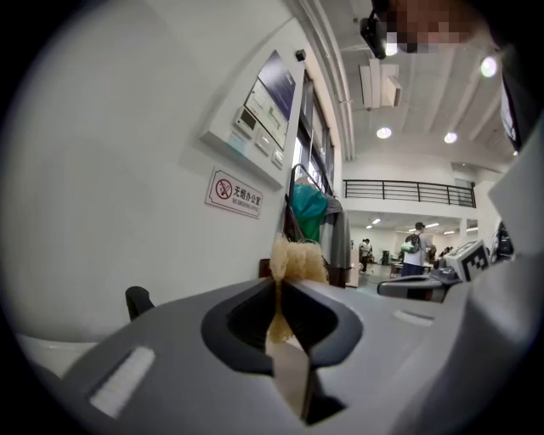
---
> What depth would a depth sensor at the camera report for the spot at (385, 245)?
4.43 meters
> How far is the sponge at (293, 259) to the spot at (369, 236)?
6.40 meters
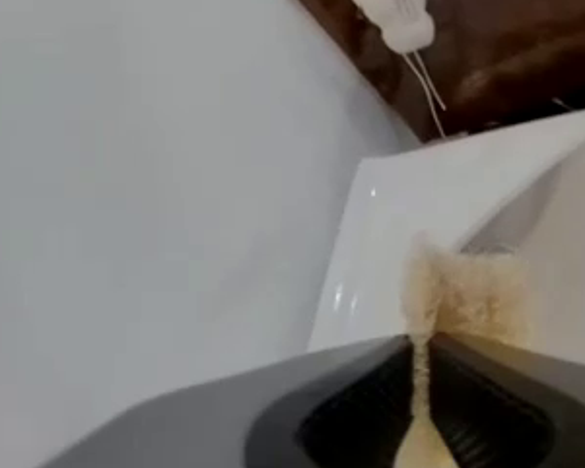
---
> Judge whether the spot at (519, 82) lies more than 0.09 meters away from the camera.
yes
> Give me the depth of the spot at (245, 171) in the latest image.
0.23 meters
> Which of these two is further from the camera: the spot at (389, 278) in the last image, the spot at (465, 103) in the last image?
the spot at (465, 103) in the last image
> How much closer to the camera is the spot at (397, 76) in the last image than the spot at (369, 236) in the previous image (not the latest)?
4.59 meters
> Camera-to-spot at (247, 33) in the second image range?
0.22 meters
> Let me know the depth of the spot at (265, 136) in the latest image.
0.24 meters
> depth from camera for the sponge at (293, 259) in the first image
0.12 meters
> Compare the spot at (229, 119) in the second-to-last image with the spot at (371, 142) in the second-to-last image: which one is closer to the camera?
the spot at (229, 119) in the second-to-last image
